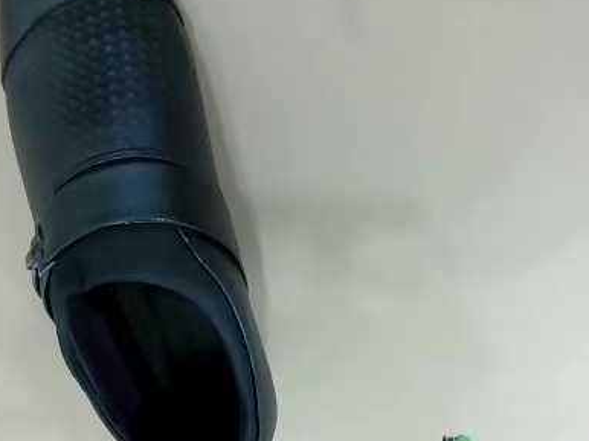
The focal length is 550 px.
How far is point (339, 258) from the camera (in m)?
0.271
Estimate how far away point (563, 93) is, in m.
0.240
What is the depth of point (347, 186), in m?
0.259
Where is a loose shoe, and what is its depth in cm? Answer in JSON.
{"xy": [133, 226], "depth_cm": 16.8}
